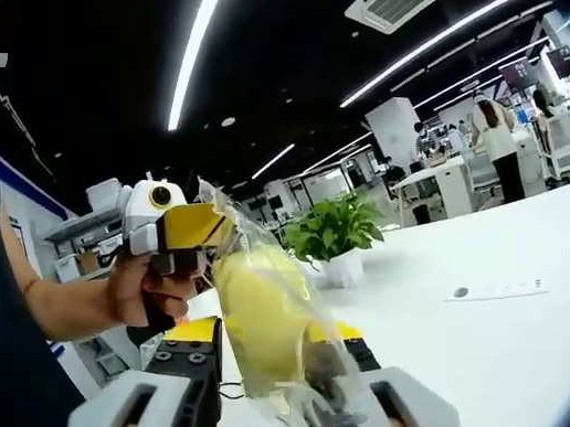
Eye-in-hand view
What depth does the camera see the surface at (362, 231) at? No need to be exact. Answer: roughly 77 cm
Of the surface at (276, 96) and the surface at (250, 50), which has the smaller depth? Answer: the surface at (250, 50)
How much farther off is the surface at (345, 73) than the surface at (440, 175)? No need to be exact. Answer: roughly 69 cm
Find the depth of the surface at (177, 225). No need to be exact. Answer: roughly 14 cm
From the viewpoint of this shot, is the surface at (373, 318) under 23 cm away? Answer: no
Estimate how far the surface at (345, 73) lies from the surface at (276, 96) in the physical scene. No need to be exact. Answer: roughly 122 cm
